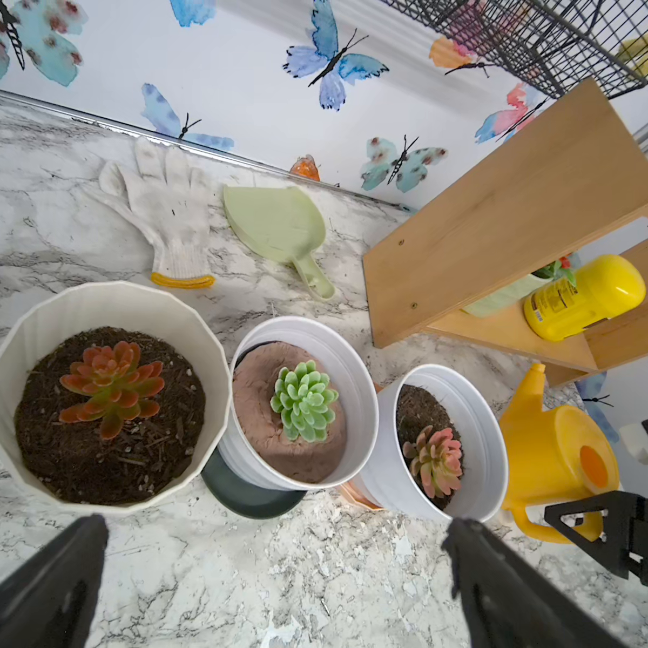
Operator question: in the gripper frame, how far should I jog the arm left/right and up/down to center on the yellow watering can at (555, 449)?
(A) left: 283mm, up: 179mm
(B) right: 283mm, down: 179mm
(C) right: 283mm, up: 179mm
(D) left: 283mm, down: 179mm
B

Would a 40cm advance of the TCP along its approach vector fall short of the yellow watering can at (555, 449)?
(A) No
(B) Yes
A

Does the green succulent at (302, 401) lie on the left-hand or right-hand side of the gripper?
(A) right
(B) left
A

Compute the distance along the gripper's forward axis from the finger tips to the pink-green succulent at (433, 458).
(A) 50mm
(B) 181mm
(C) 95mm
B

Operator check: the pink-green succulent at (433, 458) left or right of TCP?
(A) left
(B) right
B

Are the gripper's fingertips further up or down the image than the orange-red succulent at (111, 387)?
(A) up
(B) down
B

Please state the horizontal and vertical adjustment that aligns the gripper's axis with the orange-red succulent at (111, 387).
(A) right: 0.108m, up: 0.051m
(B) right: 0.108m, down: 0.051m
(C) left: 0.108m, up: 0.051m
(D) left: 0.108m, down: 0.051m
D

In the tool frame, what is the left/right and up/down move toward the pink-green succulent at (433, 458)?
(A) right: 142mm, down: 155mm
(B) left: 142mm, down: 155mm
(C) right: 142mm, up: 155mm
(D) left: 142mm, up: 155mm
A

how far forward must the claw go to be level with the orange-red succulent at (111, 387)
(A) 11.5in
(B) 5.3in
B

